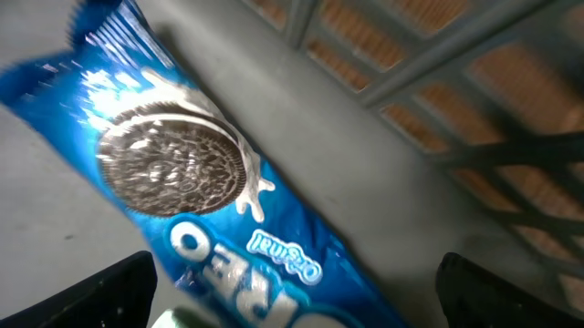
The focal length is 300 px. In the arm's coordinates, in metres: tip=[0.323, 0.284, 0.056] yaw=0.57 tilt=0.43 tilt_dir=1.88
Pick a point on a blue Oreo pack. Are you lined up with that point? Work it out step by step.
Blue Oreo pack: at (248, 250)
Where the gripper would land: (288, 259)
Error right in the image ≈ -0.014 m
Error up in the image ≈ 0.004 m
Image right, in the arm's axes = (cos(yaw), sin(yaw)) = (cos(0.57), sin(0.57)) = (0.842, 0.540)
Image up, in the arm's axes = (-sin(yaw), cos(yaw)) = (-0.540, 0.842)
Move = error right × image right + error up × image up = -0.014 × (0.842, 0.540) + 0.004 × (-0.540, 0.842) = (-0.014, -0.004) m
Goal = tip + move = (0.323, 0.284) + (-0.014, -0.004) = (0.309, 0.280) m
Distance to move = √((-0.014)² + (-0.004)²) = 0.015 m
Lined up (within 0.02 m)? 0.015 < 0.02, so yes
